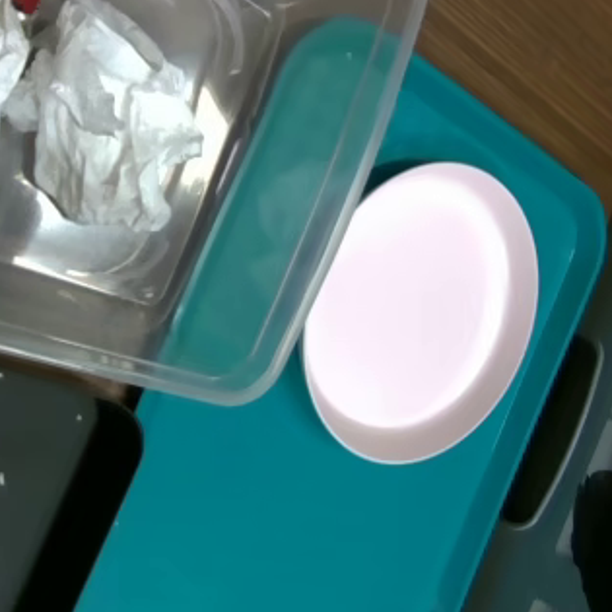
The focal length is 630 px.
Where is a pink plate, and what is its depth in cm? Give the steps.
Location: (418, 329)
Edge pixels: (361, 456), (488, 176)
Size in the image = √((488 − 361)² + (456 − 176)²) = 307 px
True size ≈ 19.0 cm
Depth = focal length × true size / size in the image = 630 × 19.0 / 307 = 39.0 cm
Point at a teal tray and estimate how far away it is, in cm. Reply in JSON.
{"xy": [271, 529], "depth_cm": 37.9}
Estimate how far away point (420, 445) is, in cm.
41.7
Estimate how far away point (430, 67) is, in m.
0.36
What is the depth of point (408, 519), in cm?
43.6
